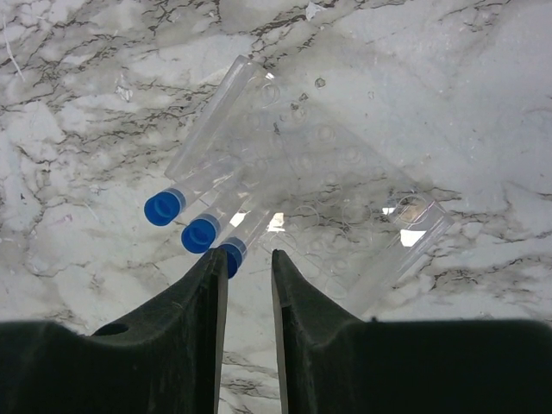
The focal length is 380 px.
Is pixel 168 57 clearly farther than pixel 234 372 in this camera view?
No

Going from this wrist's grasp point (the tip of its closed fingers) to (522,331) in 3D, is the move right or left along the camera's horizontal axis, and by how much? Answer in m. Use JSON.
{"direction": "right", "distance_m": 0.033}

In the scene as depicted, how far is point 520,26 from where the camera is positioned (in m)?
0.188

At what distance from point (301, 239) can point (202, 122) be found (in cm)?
9.5

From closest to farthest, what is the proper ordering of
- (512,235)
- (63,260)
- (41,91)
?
(512,235) → (41,91) → (63,260)

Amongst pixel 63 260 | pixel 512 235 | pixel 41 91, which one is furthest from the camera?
pixel 63 260

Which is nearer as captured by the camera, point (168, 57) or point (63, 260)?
point (168, 57)

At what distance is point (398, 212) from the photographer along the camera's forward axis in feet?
0.727

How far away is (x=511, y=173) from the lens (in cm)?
20.7

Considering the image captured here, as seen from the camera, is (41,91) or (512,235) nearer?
(512,235)

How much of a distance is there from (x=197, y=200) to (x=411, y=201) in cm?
13.1

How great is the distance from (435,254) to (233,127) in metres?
0.143

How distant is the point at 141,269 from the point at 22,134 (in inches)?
4.85

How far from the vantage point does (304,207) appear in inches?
9.06

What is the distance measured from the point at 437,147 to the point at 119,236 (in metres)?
0.212

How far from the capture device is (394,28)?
19.7 cm

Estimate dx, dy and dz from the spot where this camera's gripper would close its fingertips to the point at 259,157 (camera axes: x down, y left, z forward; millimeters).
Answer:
(-50, -1, 78)

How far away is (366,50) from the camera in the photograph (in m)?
0.201

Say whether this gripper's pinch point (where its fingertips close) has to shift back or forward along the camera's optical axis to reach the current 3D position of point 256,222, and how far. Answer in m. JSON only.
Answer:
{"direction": "forward", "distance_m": 0.089}

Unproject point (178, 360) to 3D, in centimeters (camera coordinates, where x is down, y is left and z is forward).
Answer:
(2.7, 1.7, 6.4)

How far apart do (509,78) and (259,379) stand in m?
0.245

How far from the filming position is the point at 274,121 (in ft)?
0.719

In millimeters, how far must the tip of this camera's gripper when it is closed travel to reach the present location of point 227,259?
9

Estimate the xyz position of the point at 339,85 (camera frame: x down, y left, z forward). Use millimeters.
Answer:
(-67, -35, 208)

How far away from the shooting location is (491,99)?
7.81 inches

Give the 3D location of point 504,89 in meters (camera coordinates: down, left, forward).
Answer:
(-0.061, -0.117, 0.196)

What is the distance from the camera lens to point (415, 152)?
211 mm
